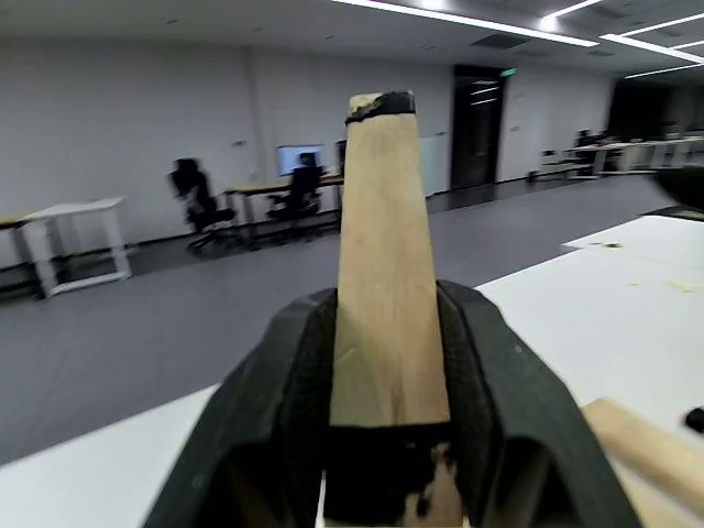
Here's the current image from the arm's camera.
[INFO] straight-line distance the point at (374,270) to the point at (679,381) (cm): 44.7
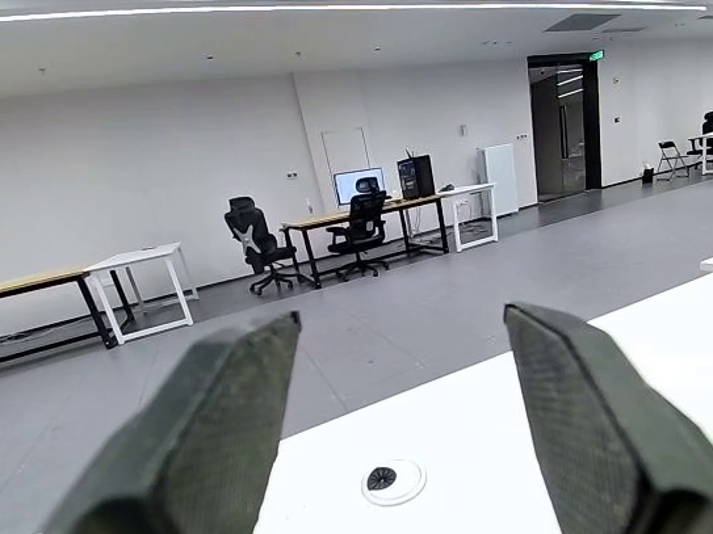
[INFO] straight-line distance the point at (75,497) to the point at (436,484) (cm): 34.7
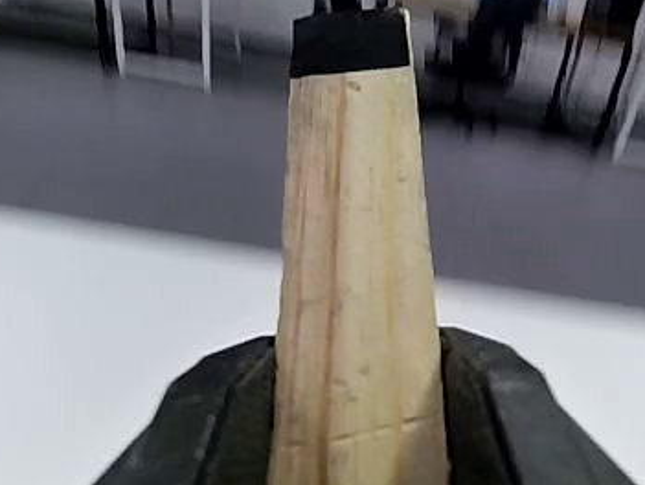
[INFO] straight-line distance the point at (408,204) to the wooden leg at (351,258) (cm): 1.5
